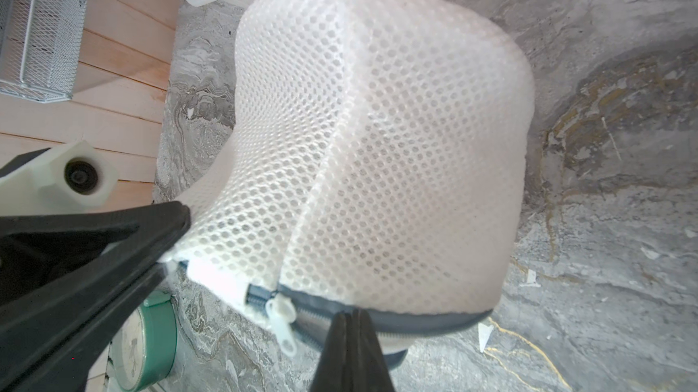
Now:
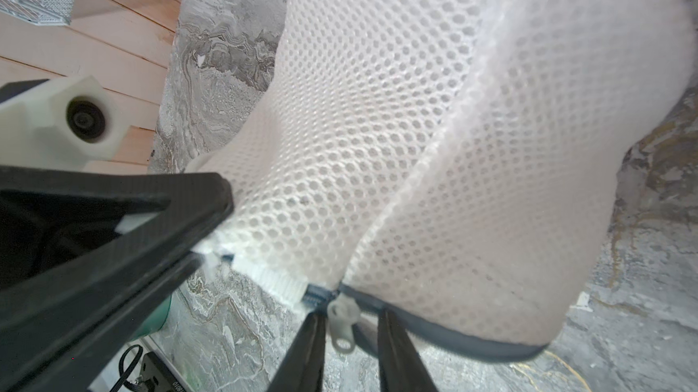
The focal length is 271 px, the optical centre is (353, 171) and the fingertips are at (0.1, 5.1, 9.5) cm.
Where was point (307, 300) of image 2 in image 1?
[252, 302]
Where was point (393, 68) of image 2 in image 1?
[304, 99]
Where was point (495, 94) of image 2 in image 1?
[362, 103]
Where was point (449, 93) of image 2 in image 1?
[338, 109]
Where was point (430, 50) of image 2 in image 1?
[321, 81]
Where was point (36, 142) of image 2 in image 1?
[41, 198]
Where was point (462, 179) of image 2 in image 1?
[362, 173]
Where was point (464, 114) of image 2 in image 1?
[346, 121]
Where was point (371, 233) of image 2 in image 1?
[297, 231]
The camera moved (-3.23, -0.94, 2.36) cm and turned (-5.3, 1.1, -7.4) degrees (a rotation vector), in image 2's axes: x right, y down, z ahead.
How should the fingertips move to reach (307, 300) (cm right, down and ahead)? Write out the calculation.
In image 1: (252, 302)
Lens distortion: small
Without the rotation = (252, 302) rotated by (5.3, -1.1, 7.4) degrees = (236, 259)
Disparity in x = 236 − 307 = -71 px
Pixels from centre = 236 − 353 = -117 px
Depth = (focal length × move right − pixels from centre × move ahead) ÷ disparity = (271 × (-3.23) − (-117) × 2.36) ÷ (-71) = (-875.33 − (-276.12)) ÷ (-71) = -599.21 ÷ (-71) = 8.4 cm
Right of the camera ≈ -1.4 cm
Down from the camera ≈ 3.8 cm
Offset = (right, down, depth) − fingertips = (-1.4, 3.8, 8.4) − (0.1, 5.1, 9.5) = (-1.5, -1.3, -1.1) cm
Is that point where the fingertips would close? maybe
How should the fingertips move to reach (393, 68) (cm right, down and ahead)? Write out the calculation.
In image 1: (304, 99)
Lens distortion: small
Without the rotation = (304, 99) rotated by (5.3, -1.1, 7.4) degrees = (309, 65)
Disparity in x = 309 − 393 = -84 px
Pixels from centre = 309 − 353 = -44 px
Depth = (focal length × move right − pixels from centre × move ahead) ÷ disparity = (271 × (-3.23) − (-44) × 2.36) ÷ (-84) = (-875.33 − (-103.84)) ÷ (-84) = -771.49 ÷ (-84) = 9.2 cm
Right of the camera ≈ 1.4 cm
Down from the camera ≈ -3.2 cm
Offset = (right, down, depth) − fingertips = (1.4, -3.2, 9.2) − (0.1, 5.1, 9.5) = (1.3, -8.3, -0.3) cm
Is that point where the fingertips would close? no
